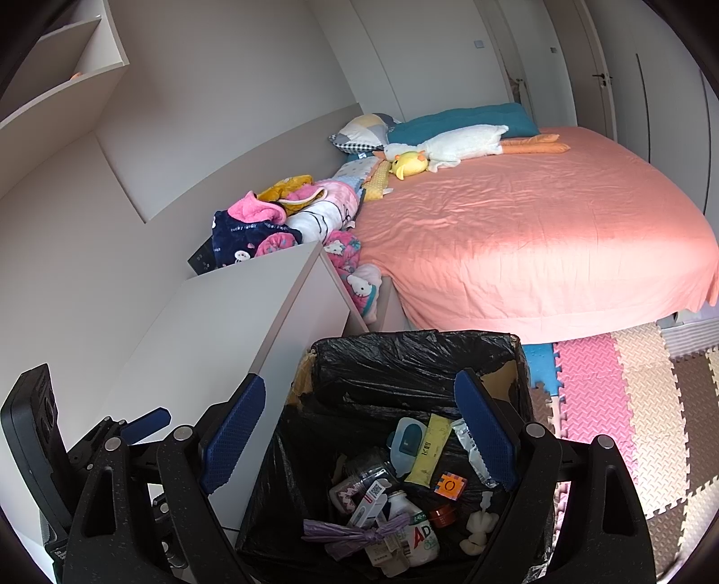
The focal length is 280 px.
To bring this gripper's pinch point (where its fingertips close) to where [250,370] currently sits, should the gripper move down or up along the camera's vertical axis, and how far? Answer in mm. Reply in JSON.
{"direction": "down", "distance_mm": 49}

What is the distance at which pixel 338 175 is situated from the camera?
152.3 cm

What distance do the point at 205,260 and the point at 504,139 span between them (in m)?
1.623

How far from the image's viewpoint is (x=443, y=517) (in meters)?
0.310

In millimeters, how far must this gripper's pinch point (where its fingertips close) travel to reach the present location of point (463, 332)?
243

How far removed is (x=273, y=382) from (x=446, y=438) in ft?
1.009

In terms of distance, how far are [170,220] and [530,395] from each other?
92.9cm

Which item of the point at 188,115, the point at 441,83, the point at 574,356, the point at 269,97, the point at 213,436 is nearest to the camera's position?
the point at 213,436

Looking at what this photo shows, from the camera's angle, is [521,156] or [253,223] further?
[521,156]

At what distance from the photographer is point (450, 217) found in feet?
3.082

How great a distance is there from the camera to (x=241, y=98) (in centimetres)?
91.0

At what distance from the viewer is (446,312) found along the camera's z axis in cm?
90.2

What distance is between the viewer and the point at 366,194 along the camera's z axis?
1309 millimetres

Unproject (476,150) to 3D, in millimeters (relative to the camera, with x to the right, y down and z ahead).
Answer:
(640, -837, 1256)

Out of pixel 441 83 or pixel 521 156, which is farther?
pixel 441 83

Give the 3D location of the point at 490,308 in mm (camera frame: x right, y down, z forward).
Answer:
(431, 21, 844)

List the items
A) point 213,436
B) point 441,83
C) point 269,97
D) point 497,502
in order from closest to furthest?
point 213,436, point 497,502, point 269,97, point 441,83

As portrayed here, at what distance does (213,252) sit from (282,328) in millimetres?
591

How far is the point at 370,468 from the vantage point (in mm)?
394

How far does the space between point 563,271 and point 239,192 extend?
117.2 centimetres

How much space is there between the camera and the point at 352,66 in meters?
2.018

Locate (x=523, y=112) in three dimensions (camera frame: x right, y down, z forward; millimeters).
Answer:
(1145, -1334, 1333)

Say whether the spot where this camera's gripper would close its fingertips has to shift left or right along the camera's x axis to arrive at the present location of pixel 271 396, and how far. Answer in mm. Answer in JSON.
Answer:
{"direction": "left", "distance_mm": 123}

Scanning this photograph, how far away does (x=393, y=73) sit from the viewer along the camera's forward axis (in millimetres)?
2035

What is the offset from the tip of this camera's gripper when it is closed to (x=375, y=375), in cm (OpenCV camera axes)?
(2.5, 8.2, 30.8)

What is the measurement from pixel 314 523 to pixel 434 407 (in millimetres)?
293

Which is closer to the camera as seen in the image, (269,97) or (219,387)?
(219,387)
